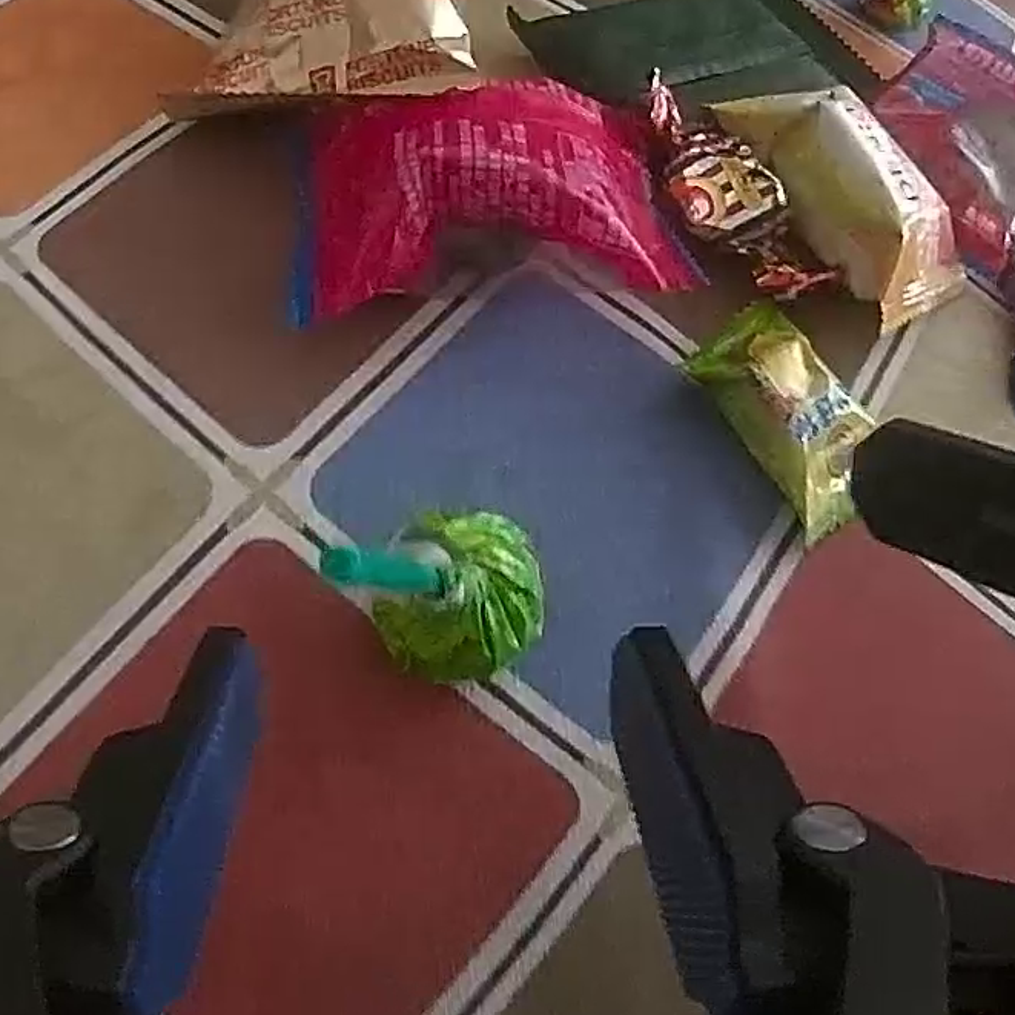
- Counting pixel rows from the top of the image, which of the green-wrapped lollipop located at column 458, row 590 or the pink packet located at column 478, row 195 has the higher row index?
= the green-wrapped lollipop
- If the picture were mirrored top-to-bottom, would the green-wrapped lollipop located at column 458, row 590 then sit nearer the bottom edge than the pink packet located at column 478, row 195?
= no
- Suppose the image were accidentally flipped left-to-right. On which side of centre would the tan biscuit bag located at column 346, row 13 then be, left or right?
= right
